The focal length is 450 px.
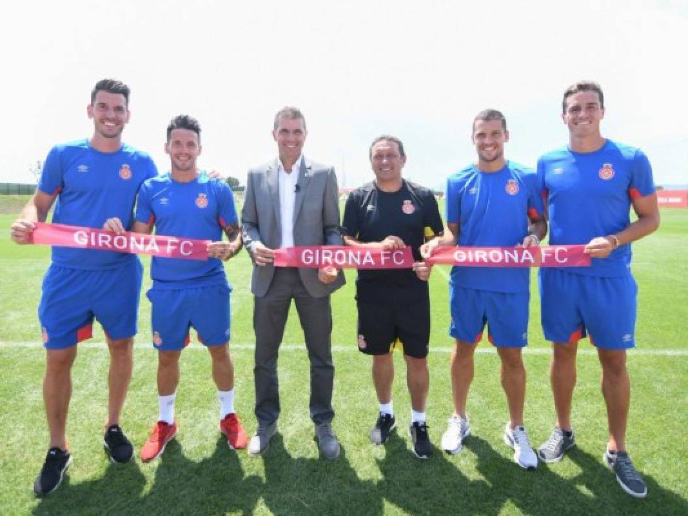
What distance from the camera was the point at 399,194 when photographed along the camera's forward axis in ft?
12.0

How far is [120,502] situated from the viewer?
294 cm

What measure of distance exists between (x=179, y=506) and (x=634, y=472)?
3.10 metres

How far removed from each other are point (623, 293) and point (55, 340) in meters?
4.23

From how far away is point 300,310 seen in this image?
148 inches

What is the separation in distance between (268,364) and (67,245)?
1805mm

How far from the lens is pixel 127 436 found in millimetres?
3724

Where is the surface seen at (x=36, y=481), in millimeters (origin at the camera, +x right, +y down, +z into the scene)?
(-2124, 1543, 3065)

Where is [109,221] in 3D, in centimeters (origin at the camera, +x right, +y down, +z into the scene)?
(-175, -27, 332)

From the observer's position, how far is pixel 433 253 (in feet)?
11.6

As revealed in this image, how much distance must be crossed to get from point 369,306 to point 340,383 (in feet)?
4.69

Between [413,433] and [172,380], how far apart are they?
205 centimetres

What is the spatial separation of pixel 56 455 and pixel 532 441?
12.0 ft

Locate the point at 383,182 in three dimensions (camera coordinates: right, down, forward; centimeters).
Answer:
(32, -62, 368)

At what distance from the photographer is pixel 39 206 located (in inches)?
138

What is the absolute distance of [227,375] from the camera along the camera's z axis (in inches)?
152

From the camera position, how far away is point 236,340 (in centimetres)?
609

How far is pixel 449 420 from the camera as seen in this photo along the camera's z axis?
12.5ft
